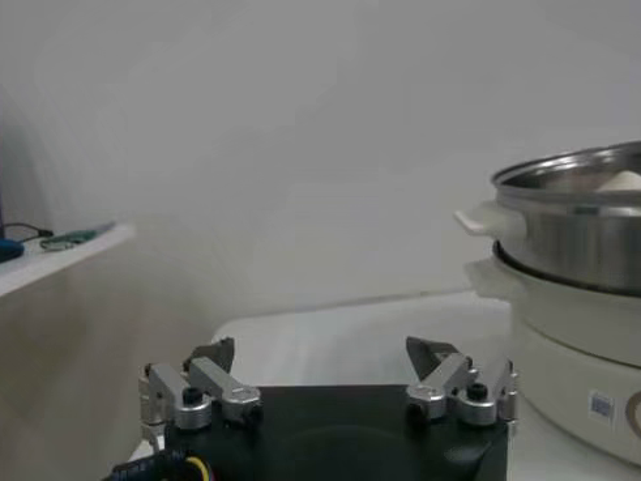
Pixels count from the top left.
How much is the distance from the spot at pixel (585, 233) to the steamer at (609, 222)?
1.8 cm

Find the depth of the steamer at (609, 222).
30.0 cm

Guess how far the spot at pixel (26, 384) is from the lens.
86.3 cm

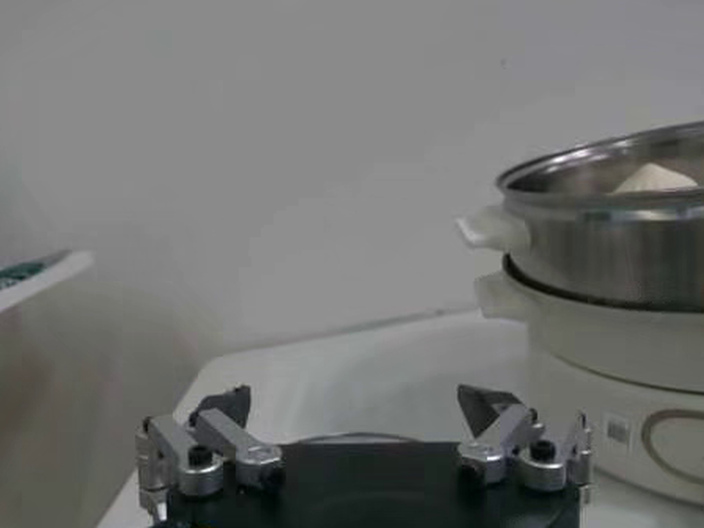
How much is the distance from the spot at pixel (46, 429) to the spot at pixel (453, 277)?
72.4 cm

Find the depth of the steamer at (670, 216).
29.7 cm

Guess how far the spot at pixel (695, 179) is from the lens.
50.2 cm

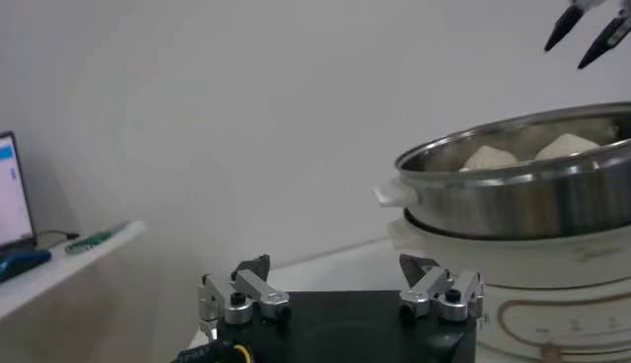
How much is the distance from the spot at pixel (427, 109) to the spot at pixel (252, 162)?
39.7 cm

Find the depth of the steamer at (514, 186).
29.4 cm

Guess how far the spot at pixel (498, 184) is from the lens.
30.0 cm

